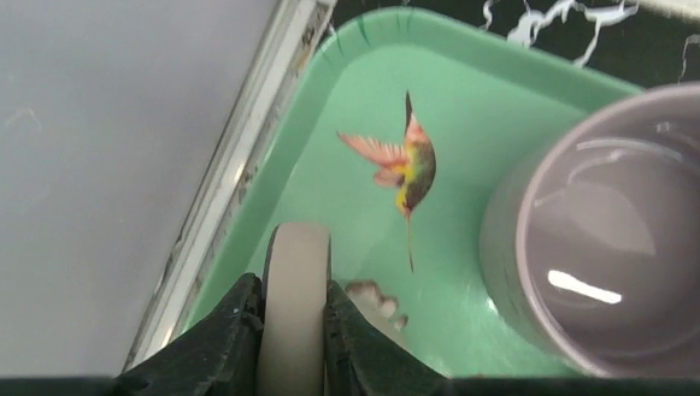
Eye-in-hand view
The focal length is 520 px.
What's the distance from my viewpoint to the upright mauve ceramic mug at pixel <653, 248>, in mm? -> ~227 mm
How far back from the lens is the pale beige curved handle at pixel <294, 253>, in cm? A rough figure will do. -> ~13 cm
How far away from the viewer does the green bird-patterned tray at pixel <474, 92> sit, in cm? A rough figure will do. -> ~25 cm
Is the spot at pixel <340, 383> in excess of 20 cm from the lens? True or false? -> False
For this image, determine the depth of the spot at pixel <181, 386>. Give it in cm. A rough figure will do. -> ~7 cm
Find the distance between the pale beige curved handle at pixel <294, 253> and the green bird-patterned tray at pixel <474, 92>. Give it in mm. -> ~154 mm
